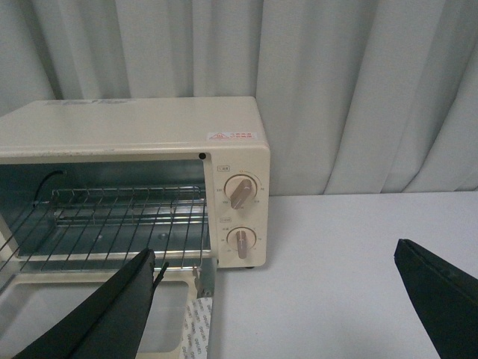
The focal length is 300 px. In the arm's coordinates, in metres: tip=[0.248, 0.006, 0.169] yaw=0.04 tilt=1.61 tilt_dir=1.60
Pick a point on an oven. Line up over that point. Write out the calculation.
Oven: pixel (143, 182)
Spot straight below the gripper: below the image
Gap right in the image: about -0.169 m
Gap up in the image: about 0.361 m
Image right, in the arm's axes = (cos(yaw), sin(yaw)) = (cos(0.04), sin(0.04)) = (0.999, 0.040)
Image up, in the arm's axes = (-sin(yaw), cos(yaw)) = (-0.040, 0.999)
Move = gap right * image right + gap up * image up = -0.169 * (0.999, 0.040) + 0.361 * (-0.040, 0.999) = (-0.183, 0.354) m
New position = tip + move = (0.248, 0.006) + (-0.183, 0.354) = (0.065, 0.360) m
Length of the move = sqrt((-0.183)^2 + 0.354^2) = 0.399 m
Lined up before the move (within 0.02 m)? 0.399 >= 0.02, so no
